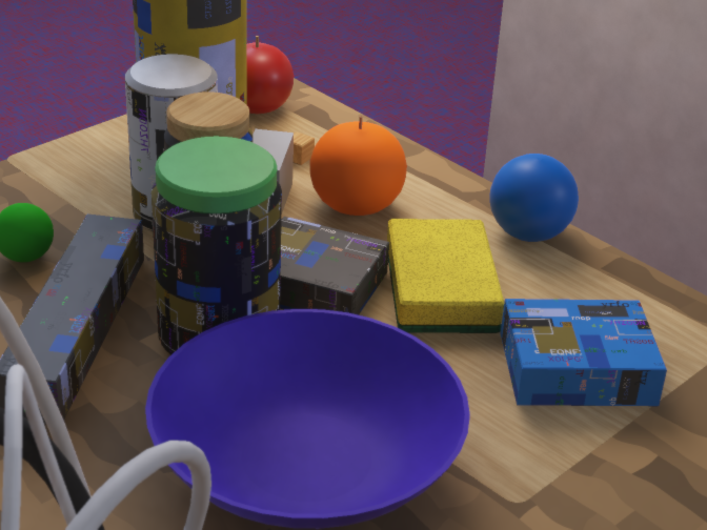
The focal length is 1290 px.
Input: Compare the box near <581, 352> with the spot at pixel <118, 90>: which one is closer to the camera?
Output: box near <581, 352>
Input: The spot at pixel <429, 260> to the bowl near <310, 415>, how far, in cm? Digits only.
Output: 16.9
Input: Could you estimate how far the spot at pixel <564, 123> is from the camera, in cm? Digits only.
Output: 144.0
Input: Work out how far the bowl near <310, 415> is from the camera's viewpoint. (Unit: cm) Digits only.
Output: 79.9
